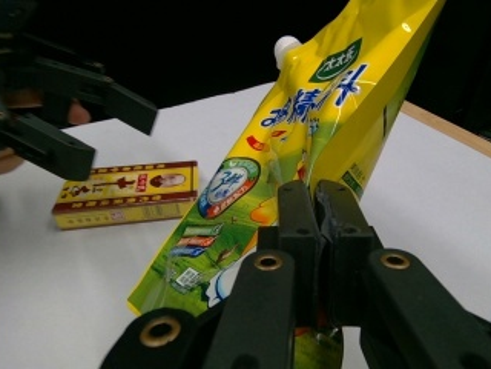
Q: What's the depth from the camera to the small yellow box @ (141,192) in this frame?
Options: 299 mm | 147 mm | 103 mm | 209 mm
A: 299 mm
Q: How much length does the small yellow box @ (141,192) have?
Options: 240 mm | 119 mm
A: 119 mm
